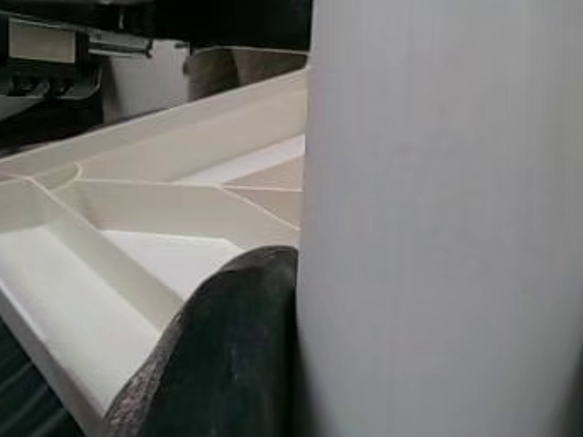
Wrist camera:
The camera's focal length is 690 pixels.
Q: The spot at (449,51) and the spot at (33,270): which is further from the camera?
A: the spot at (33,270)
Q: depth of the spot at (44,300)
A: about 359mm
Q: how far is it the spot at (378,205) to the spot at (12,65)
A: about 99mm
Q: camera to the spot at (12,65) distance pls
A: about 139mm
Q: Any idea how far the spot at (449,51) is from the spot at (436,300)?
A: about 24mm
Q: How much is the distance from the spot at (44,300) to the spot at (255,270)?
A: about 303mm
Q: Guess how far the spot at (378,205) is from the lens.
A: about 67mm
